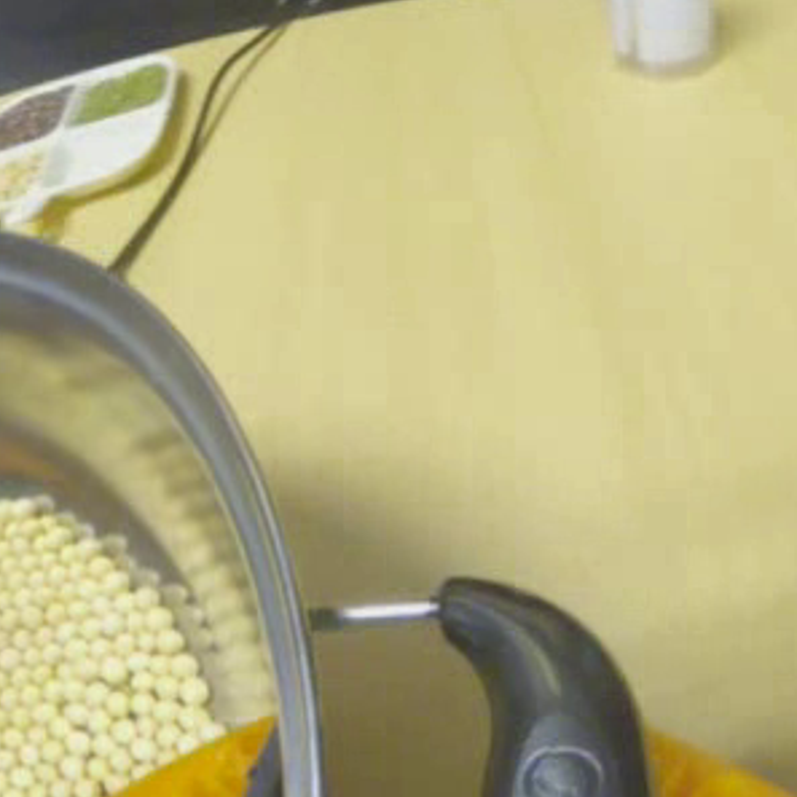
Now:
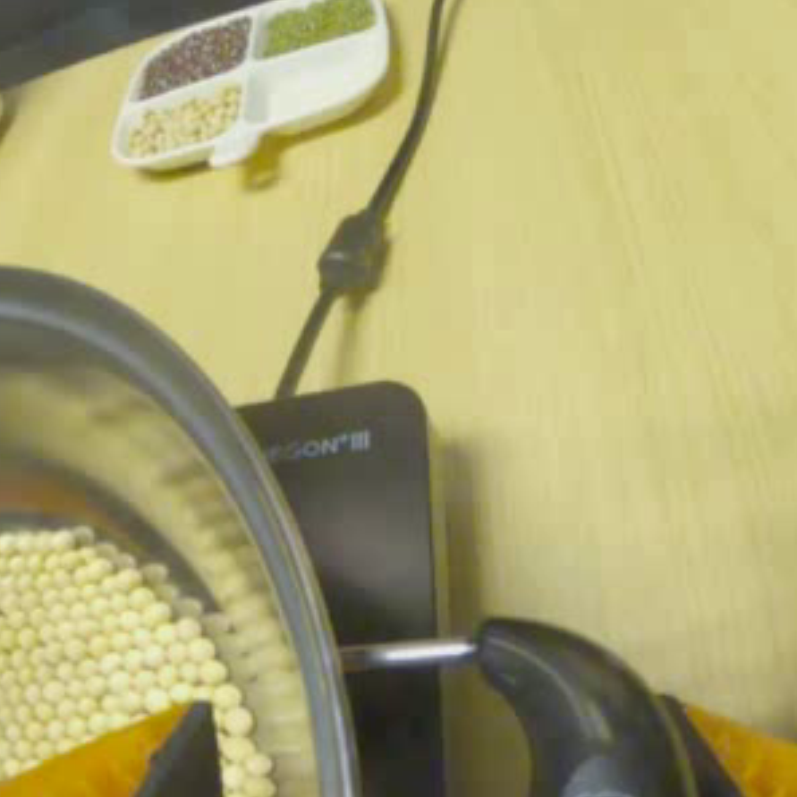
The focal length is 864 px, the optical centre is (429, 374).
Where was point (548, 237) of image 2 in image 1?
[234, 291]
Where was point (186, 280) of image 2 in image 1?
out of view
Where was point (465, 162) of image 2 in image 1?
[196, 223]
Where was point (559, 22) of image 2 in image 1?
[316, 94]
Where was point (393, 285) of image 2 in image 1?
hidden
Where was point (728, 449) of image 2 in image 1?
[311, 469]
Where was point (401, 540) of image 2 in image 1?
hidden
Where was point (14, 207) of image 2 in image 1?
out of view
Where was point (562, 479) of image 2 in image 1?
hidden
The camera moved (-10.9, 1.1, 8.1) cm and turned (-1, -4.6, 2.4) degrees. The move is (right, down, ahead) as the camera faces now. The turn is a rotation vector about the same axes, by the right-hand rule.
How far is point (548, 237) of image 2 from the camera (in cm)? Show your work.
Match in image 1: (234, 291)
Lens distortion: too large to triangulate
Estimated depth ≈ 32.9 cm
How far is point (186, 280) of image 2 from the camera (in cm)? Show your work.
Match in image 1: out of view, so can't triangulate
Estimated depth ≈ 36.1 cm
